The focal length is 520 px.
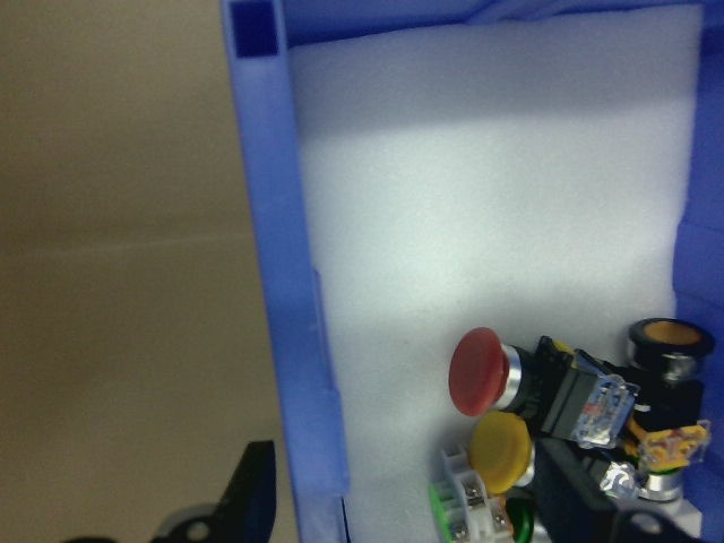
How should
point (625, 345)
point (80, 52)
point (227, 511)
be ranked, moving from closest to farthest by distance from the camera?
point (227, 511) → point (80, 52) → point (625, 345)

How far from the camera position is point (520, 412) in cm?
23.7

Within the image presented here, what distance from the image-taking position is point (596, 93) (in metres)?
0.237

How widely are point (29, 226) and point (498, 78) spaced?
8.46 inches

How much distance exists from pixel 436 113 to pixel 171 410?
19.0 centimetres

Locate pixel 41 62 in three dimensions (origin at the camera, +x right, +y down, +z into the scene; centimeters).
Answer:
(-13.4, -8.6, 21.5)

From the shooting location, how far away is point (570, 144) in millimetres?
241

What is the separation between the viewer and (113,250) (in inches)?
9.28

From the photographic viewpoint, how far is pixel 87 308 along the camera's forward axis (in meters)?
0.241

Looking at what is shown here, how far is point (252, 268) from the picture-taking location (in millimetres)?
246

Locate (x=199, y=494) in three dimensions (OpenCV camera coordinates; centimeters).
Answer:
(-8.8, 11.8, 27.5)

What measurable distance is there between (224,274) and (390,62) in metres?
0.120

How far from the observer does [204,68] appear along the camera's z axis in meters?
0.223

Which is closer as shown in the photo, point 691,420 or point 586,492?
point 586,492

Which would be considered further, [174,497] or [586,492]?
[174,497]

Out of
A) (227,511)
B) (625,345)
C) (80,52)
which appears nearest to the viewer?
(227,511)

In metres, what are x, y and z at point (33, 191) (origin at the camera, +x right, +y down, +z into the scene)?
(-0.144, -0.034, 0.226)

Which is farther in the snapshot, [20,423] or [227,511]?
[20,423]

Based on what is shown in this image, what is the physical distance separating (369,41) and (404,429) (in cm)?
18.0

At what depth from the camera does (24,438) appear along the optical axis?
0.251 m

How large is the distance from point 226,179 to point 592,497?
0.187 m

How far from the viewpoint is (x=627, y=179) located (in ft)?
0.821

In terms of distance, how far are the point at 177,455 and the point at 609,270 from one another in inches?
9.33
